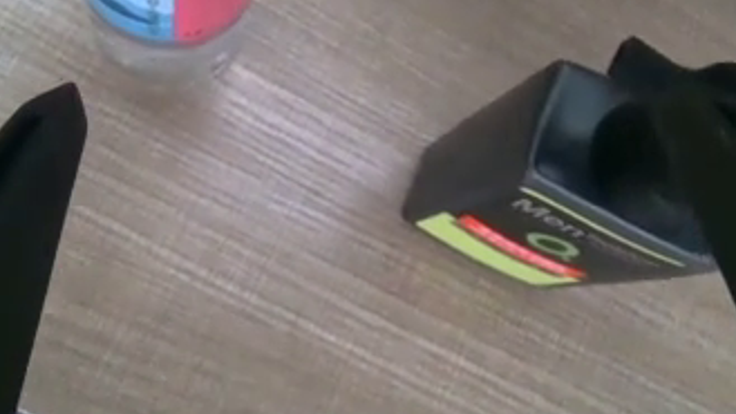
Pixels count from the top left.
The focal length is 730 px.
[request] Compare the depth of the black bottle near (560, 198) and the spot at (401, 305); which is closer to the camera?
[reply] It looks like the black bottle near (560, 198) is nearer.
[request] I'd like the distance from the camera to the spot at (705, 126).
[reply] Maybe 11.2 centimetres.
[request] Estimate, in the real 3D scene, the distance from the spot at (401, 305) to the black bottle near (560, 198).
[reply] Somewhere around 10.1 centimetres.
